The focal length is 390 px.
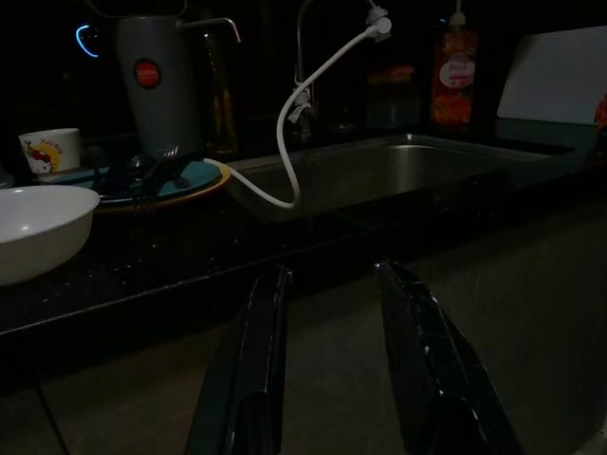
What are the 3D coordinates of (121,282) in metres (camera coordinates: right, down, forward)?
(-0.147, 0.049, 0.310)

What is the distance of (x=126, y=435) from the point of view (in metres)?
0.35

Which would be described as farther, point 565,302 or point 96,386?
point 565,302

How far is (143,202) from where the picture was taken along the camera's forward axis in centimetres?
41.8

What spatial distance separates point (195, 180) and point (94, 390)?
0.922ft

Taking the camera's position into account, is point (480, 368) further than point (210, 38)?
No

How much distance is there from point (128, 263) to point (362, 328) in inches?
10.39

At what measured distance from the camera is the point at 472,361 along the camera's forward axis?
71 millimetres

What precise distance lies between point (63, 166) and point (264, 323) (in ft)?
2.18

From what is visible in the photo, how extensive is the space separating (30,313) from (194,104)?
50.8 centimetres

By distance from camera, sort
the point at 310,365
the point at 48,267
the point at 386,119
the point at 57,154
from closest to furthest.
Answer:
the point at 48,267 → the point at 310,365 → the point at 57,154 → the point at 386,119

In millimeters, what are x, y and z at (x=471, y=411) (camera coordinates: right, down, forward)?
(27, 31, 61)

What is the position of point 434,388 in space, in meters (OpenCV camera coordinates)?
(0.022, 0.028, 0.065)

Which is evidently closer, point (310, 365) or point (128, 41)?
point (310, 365)

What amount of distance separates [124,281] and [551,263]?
23.85 inches

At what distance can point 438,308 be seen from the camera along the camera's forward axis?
8.1cm

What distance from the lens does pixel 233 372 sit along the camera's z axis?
2.71 inches

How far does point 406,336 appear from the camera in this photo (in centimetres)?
8.2

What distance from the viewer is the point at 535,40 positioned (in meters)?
0.91

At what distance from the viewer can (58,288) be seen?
305 mm

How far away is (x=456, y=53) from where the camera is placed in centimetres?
86.1

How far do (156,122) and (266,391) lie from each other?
2.250ft

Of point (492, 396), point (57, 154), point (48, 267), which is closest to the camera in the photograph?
point (492, 396)
